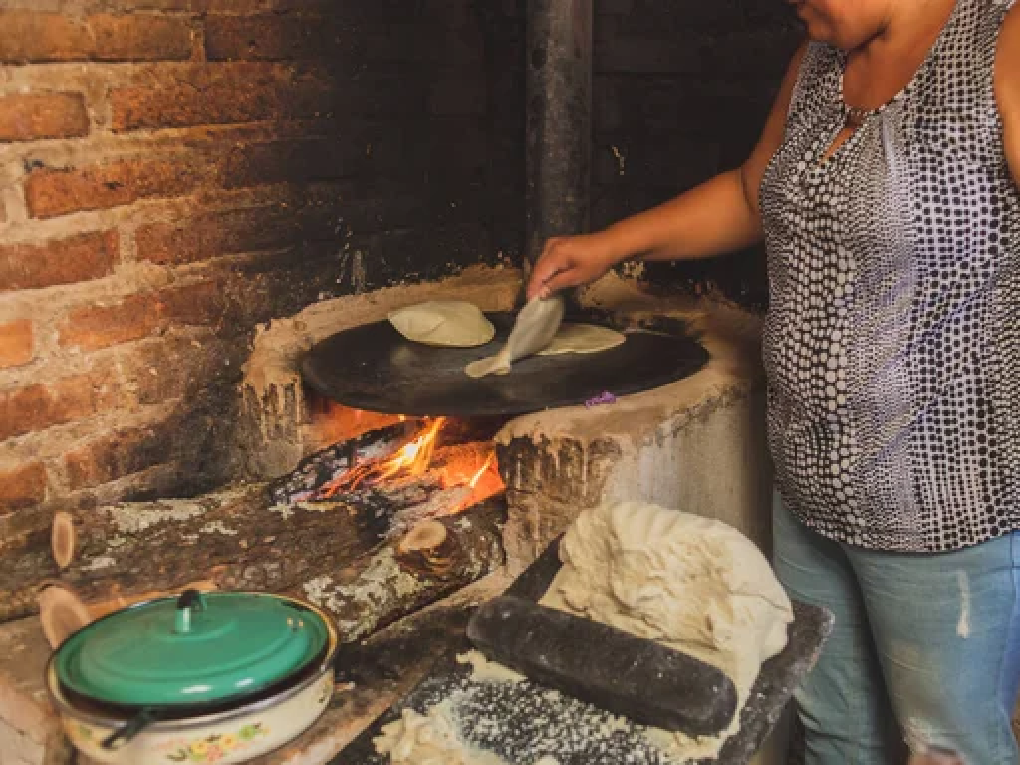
Query: is the green pot lid located at (192, 650) closer than 4 metres to the camera
Result: Yes
Query: What's the distance from my viewpoint to the raw tortilla dough located at (676, 590)? In m, please.
Result: 1.5 metres
Query: So how far away from us is the point at (182, 88) in this picture? In m, please.
Result: 2.1 metres
